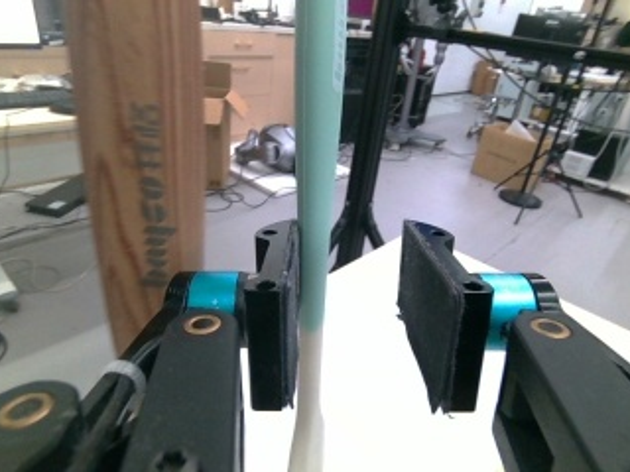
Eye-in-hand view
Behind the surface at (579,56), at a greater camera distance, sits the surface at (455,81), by 458 cm.
